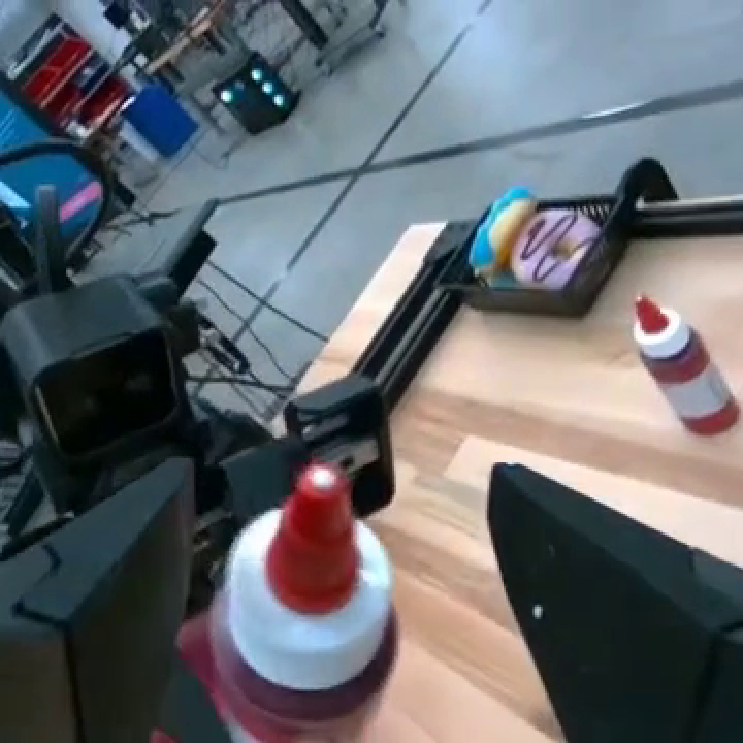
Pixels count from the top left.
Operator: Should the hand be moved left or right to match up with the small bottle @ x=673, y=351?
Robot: right
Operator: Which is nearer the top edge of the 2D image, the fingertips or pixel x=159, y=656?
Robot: the fingertips
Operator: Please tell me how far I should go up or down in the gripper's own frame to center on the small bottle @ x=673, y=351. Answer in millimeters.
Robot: down: 73 millimeters
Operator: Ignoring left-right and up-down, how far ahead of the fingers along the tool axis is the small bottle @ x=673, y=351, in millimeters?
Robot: 286 millimeters
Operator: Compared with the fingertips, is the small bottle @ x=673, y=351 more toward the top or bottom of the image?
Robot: top
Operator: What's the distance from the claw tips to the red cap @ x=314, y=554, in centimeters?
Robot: 1.2 centimeters
